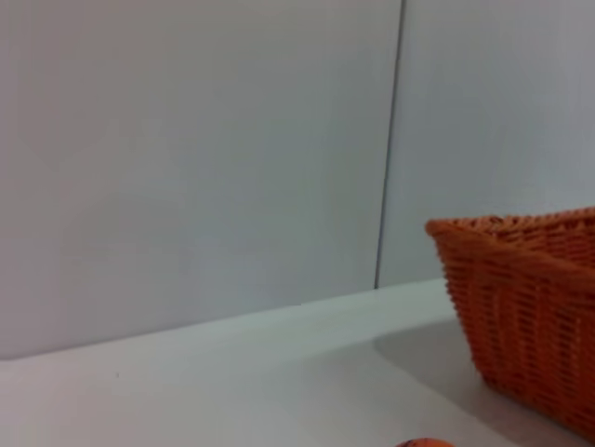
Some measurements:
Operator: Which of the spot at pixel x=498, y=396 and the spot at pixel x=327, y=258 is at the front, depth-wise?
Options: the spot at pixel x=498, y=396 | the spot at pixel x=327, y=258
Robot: the spot at pixel x=498, y=396
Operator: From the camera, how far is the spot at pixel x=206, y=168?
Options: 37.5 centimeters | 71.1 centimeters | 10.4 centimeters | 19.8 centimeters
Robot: 37.5 centimeters
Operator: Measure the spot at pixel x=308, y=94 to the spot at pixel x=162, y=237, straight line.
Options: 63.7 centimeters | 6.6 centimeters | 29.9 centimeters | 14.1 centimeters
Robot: 14.1 centimeters
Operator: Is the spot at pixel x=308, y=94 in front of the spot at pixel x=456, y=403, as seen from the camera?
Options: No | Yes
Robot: No
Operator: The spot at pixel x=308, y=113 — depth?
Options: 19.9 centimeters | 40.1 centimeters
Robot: 40.1 centimeters
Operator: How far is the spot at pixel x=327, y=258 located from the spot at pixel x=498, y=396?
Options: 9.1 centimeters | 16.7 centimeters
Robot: 16.7 centimeters
